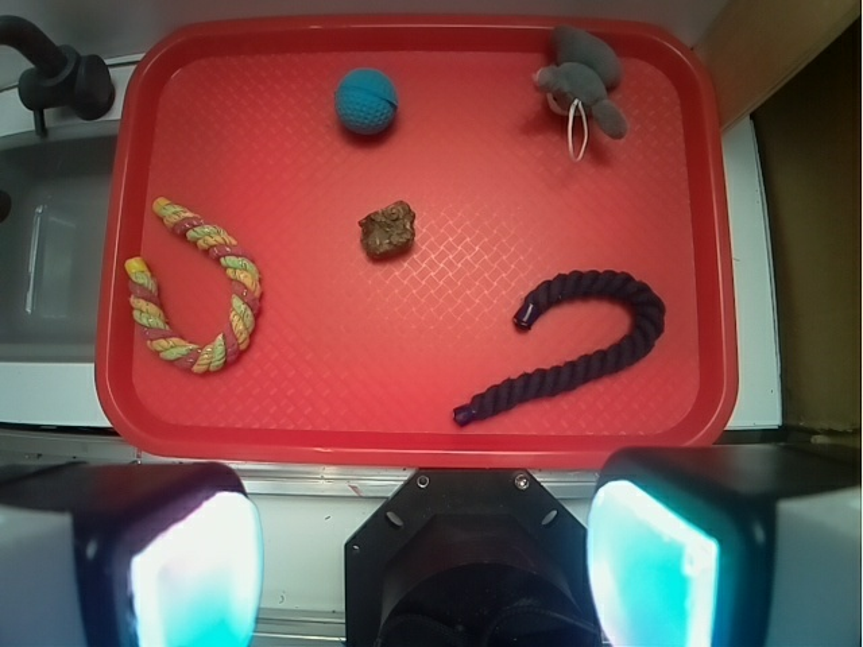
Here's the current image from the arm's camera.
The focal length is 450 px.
1. How far off is the brown rock at pixel (387, 228) from whoever took this picture in cm?
28.8 cm
2. What's the blue ball at pixel (367, 101)'s width in cm?
4.0 cm
3. Any idea how far the blue ball at pixel (367, 101) is from the red tray at pixel (406, 392) in cm?
19.0 cm
